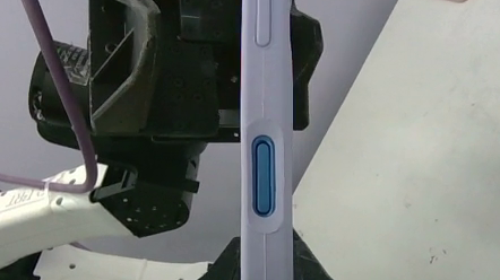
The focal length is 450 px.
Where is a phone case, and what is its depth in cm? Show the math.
Position in the image: (264, 94)
Opposite edges: (241, 162), (291, 162)
Span in the image = 291 − 241 = 50 px
Physical span ≈ 1.1 cm
Depth = focal length × physical span ÷ span in the image = 450 × 1.1 ÷ 50 = 9.9 cm
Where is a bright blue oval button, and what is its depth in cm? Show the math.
Position in the image: (264, 180)
Opposite edges: (262, 137), (264, 216)
Span in the image = √((264 − 262)² + (216 − 137)²) = 79 px
Physical span ≈ 1.8 cm
Depth = focal length × physical span ÷ span in the image = 450 × 1.8 ÷ 79 = 10.3 cm
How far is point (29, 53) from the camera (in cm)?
64.0
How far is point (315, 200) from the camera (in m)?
0.71
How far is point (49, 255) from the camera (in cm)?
48.2
